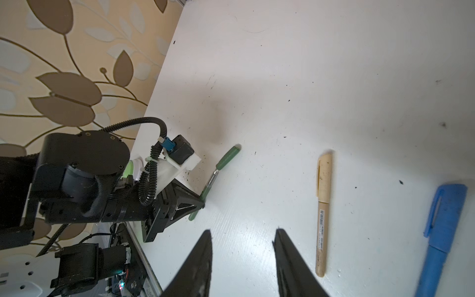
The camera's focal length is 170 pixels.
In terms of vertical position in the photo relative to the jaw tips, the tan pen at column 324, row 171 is further up.
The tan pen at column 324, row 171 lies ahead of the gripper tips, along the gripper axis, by 11 cm.
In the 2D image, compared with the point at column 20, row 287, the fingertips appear higher.
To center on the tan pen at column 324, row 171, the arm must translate right.
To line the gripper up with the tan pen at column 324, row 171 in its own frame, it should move 11 cm to the right and 4 cm down.
